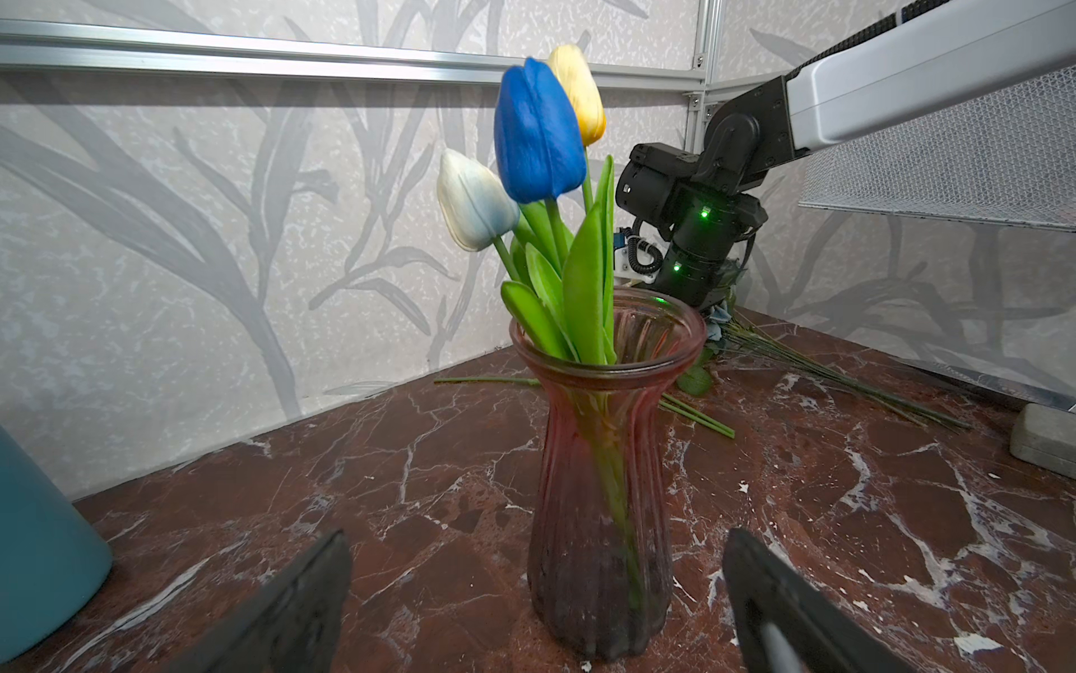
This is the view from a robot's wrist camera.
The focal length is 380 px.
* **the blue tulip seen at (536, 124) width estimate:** 2.8 centimeters
